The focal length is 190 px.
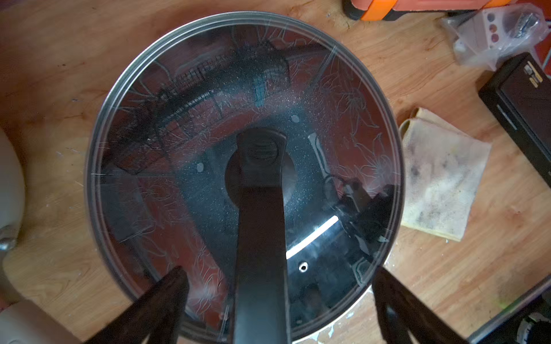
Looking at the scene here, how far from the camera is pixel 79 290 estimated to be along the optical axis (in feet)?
0.81

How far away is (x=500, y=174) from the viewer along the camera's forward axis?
0.33m

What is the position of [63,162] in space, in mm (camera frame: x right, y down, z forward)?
(-279, -4, 249)

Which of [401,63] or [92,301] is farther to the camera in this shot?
[401,63]

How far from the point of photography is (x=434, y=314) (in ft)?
0.20

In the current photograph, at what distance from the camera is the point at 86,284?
9.81 inches

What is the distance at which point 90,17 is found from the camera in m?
0.26

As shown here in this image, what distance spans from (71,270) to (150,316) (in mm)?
296

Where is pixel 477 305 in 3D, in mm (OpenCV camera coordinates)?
(329, 216, 318)

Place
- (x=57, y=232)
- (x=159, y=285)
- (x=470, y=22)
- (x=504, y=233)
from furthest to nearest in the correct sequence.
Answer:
1. (x=504, y=233)
2. (x=470, y=22)
3. (x=57, y=232)
4. (x=159, y=285)

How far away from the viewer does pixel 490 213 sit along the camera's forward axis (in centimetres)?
32.5

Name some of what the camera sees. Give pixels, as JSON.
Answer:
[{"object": "glass lid", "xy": [208, 118]}]

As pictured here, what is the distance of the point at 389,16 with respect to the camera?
288 mm

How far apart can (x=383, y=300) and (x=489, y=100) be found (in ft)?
1.37

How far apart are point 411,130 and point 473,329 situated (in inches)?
12.86

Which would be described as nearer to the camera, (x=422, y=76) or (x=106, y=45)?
(x=106, y=45)

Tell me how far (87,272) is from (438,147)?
523mm

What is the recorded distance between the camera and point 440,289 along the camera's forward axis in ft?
1.02
